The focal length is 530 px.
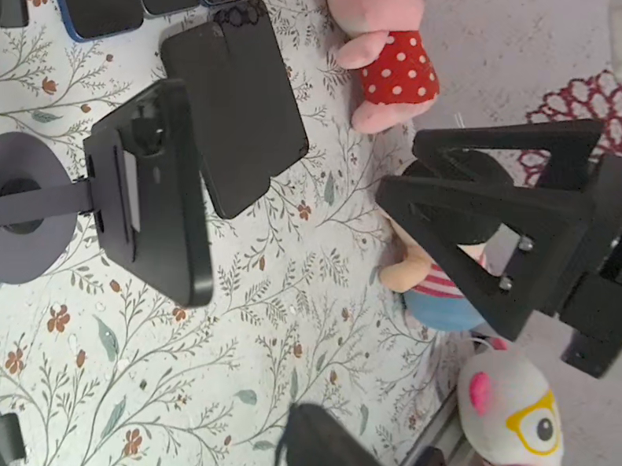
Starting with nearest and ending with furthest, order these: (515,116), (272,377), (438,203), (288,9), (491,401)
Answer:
(438,203)
(272,377)
(288,9)
(491,401)
(515,116)

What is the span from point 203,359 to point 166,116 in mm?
286

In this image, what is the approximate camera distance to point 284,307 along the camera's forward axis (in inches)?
19.81

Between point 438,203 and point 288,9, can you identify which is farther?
point 288,9

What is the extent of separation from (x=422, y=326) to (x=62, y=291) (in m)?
0.474

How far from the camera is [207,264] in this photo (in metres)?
0.170

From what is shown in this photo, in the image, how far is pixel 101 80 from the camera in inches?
13.54

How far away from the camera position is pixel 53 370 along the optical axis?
0.308 metres

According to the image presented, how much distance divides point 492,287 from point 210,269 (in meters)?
0.163

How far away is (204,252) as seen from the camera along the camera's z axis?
169 mm

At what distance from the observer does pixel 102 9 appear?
0.338 meters

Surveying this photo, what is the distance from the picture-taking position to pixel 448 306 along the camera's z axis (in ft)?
2.102

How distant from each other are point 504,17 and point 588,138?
0.442 m

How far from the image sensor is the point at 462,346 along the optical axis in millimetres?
783

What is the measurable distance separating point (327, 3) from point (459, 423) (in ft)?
1.535

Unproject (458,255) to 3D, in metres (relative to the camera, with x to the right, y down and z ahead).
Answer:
(0.063, 0.007, 0.304)

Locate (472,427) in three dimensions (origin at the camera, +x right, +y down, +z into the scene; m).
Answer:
(0.149, 0.184, 0.712)

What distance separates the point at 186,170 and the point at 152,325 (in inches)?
9.36

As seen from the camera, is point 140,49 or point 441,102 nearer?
point 140,49

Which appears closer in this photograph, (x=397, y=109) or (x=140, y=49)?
(x=140, y=49)

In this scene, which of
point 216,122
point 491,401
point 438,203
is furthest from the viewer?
point 491,401

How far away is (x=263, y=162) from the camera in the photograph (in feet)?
1.583

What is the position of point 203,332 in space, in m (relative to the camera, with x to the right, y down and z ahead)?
(-0.081, 0.072, 0.419)
